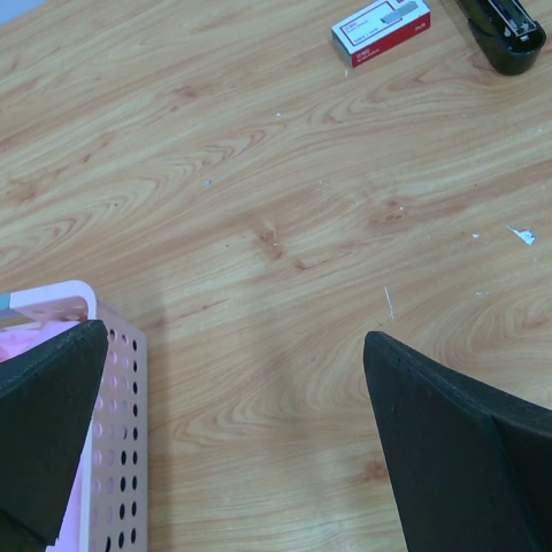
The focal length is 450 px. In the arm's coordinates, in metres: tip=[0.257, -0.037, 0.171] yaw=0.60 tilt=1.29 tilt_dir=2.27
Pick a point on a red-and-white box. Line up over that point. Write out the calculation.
Red-and-white box: pixel (384, 23)
Spot straight below the gripper: (314, 401)
Gap right in the picture ~ 0.074 m
Gap up in the picture ~ 0.290 m
Picture right, in the arm's axes = (cos(yaw), sin(yaw)) = (cos(0.60), sin(0.60)) = (0.825, 0.565)
Picture up, in the arm's axes = (-sin(yaw), cos(yaw)) = (-0.565, 0.825)
Move = gap right * picture right + gap up * picture up = 0.074 * (0.825, 0.565) + 0.290 * (-0.565, 0.825) = (-0.103, 0.281) m
Target = tip + move = (0.257, -0.037) + (-0.103, 0.281) = (0.154, 0.244) m
Length of the move = sqrt((-0.103)**2 + 0.281**2) = 0.299 m
Lined up before the move (within 0.02 m)? 0.299 >= 0.02, so no
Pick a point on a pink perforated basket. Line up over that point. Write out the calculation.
Pink perforated basket: pixel (114, 472)
Spot straight below the gripper: (314, 401)
Gap right in the picture ~ -0.110 m
Gap up in the picture ~ -0.045 m
Picture right, in the arm's axes = (cos(yaw), sin(yaw)) = (cos(0.60), sin(0.60)) = (0.825, 0.565)
Picture up, in the arm's axes = (-sin(yaw), cos(yaw)) = (-0.565, 0.825)
Move = gap right * picture right + gap up * picture up = -0.110 * (0.825, 0.565) + (-0.045) * (-0.565, 0.825) = (-0.065, -0.099) m
Target = tip + move = (0.257, -0.037) + (-0.065, -0.099) = (0.192, -0.136) m
Length of the move = sqrt((-0.065)**2 + (-0.099)**2) = 0.118 m
Lined up before the move (within 0.02 m)? 0.118 >= 0.02, so no
